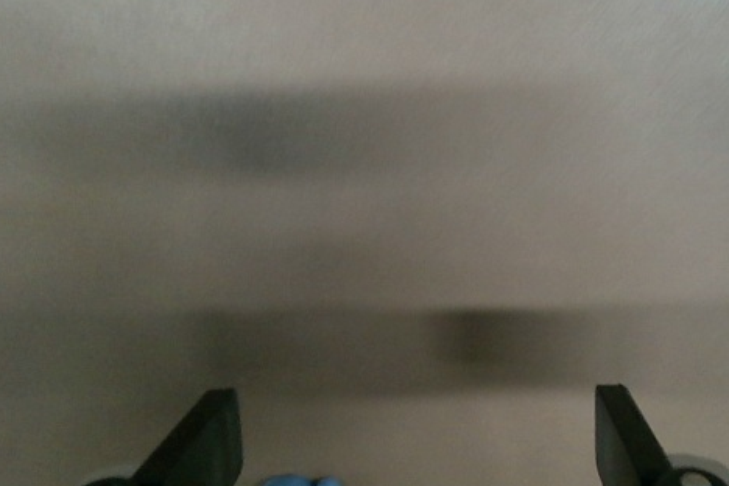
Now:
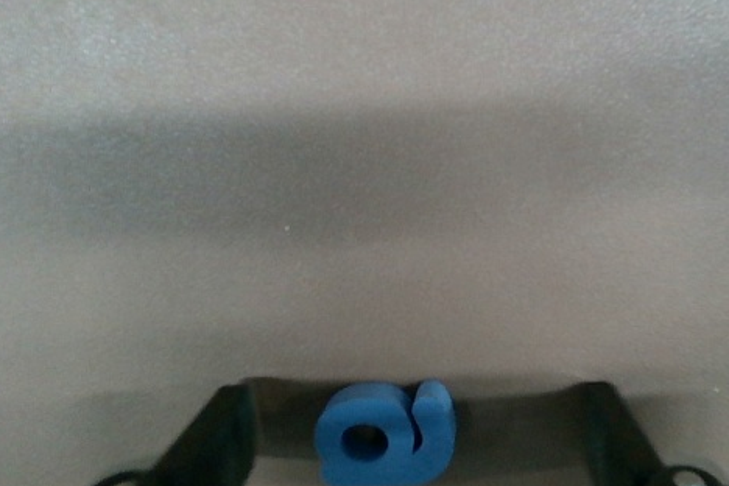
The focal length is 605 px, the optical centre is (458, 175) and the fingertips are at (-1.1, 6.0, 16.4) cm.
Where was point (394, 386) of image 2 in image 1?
[304, 480]
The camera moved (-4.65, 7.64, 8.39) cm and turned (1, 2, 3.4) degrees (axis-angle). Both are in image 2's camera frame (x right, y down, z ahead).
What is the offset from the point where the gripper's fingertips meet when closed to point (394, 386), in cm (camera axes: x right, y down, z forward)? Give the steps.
Same point in image 1: (304, 480)
Lens distortion: small
Corrected for the turn = (304, 480) rotated by (-1, -2, -3.4) degrees = (299, 506)
Parallax in y = 506 - 386 = 120 px
Pixels from centre = 506 - 175 = 331 px
Depth = (focal length * move down - pixels from centre * move ahead) / parallax = (605 * 7.64 - 331 * 8.39) / 120 = (4622.2 - 2777.09) / 120 = 1845.11 / 120 = 15.4 cm
Right of the camera = (x - centre x) * depth / focal length = (394 - 458) * 15.4 / 605 = -1.6 cm
Down from the camera = (y - centre y) * depth / focal length = (386 - 175) * 15.4 / 605 = 5.4 cm
From the fingertips = (right, down, depth) - fingertips = (-1.6, 5.4, 15.4) - (-1.1, 6.0, 16.4) = (-0.5, -0.6, -1.0) cm
Between the fingers? yes
